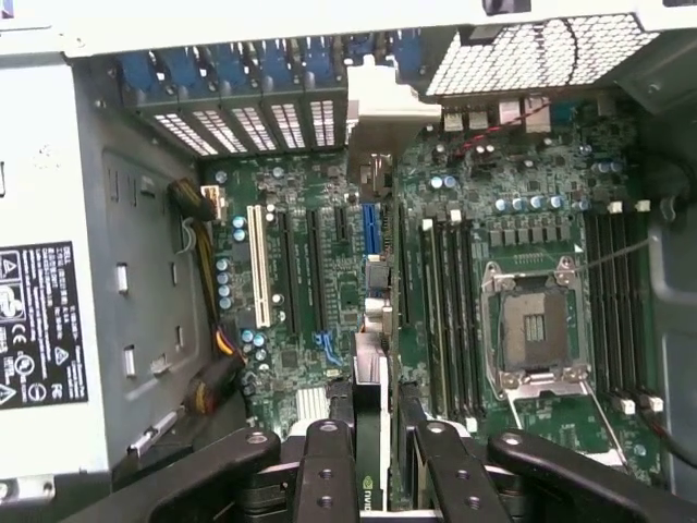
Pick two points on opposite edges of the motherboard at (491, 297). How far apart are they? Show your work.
Physical size: about 31.9 cm
Endpoints: (220, 311), (648, 289)
Size in pixels = sqrt((648 - 220)^2 + (311 - 289)^2) = 429 px
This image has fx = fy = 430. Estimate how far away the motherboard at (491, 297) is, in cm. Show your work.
Distance = focal length * physical size / size in pixels = 430 * 31.9 / 429 = 32.0 cm
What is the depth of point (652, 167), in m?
0.307
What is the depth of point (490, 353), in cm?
31.5
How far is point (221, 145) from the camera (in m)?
0.280
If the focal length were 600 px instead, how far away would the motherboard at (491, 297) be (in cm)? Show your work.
Distance = focal length * physical size / size in pixels = 600 * 31.9 / 429 = 44.6 cm
